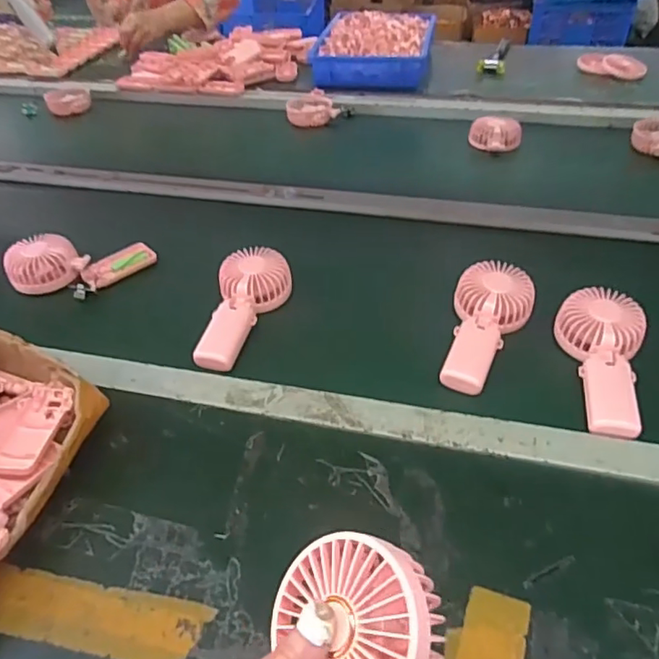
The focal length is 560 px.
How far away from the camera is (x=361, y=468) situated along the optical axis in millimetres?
522

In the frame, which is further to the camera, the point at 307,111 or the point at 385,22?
the point at 385,22

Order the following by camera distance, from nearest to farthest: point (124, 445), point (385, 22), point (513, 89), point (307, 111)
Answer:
1. point (124, 445)
2. point (307, 111)
3. point (513, 89)
4. point (385, 22)

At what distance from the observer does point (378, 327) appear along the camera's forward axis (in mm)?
863

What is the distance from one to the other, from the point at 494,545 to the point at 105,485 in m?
0.35

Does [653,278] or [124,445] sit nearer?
[124,445]

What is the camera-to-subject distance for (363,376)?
86.0 centimetres

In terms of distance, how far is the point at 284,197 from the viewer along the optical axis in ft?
2.94

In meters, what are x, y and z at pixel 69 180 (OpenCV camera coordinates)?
(-0.464, -0.265, 1.008)

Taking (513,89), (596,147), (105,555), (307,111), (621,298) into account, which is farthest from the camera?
(513,89)

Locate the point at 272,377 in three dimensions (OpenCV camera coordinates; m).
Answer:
(-0.087, 0.074, 0.849)

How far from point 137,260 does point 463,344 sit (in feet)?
1.50

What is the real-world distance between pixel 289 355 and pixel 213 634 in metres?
0.47

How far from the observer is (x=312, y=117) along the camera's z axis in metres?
1.17

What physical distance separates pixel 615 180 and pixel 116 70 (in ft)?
4.03

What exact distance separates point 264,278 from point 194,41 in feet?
3.85

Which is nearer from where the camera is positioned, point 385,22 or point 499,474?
point 499,474

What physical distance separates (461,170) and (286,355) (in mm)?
565

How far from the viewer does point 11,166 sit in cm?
102.8

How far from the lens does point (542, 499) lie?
487mm

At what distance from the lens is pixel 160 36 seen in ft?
4.94

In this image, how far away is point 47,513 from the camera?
0.50m

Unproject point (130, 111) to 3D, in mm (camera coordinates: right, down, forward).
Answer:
(-455, -497, 1297)
